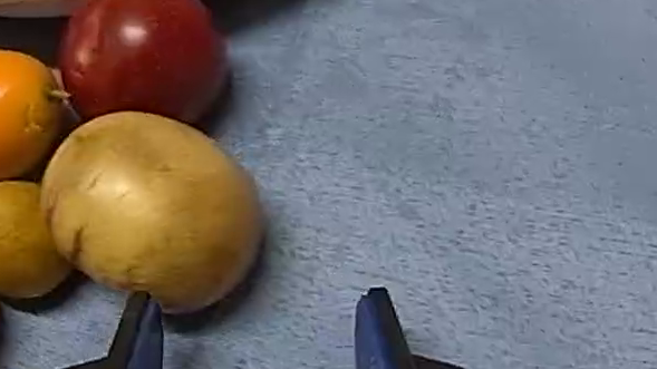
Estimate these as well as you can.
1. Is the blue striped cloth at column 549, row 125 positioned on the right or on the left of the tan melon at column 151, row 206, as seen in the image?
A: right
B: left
A
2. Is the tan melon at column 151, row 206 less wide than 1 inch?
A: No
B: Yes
A
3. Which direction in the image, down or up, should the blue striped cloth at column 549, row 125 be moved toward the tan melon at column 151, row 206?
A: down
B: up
A
